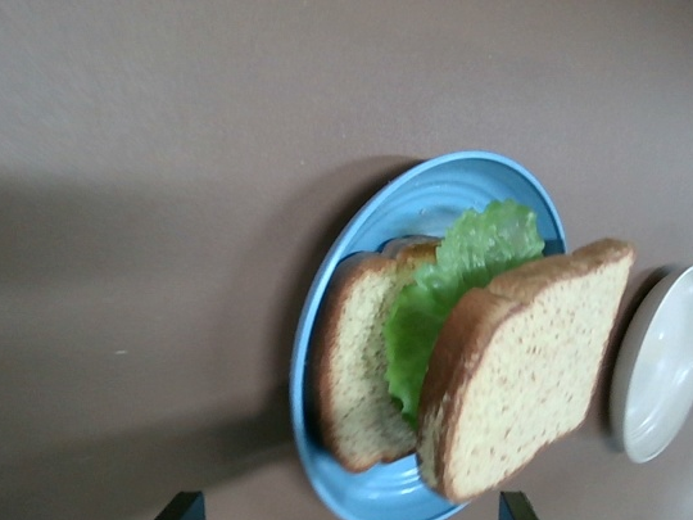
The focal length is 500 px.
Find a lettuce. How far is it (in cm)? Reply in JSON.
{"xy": [465, 276], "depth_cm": 22.4}
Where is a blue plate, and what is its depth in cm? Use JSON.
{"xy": [381, 496], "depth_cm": 26.5}
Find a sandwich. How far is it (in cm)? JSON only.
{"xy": [484, 366], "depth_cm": 19.6}
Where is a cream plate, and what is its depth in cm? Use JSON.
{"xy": [664, 366], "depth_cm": 53.1}
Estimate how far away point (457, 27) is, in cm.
24.3
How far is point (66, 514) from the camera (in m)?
0.178
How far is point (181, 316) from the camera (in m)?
0.188
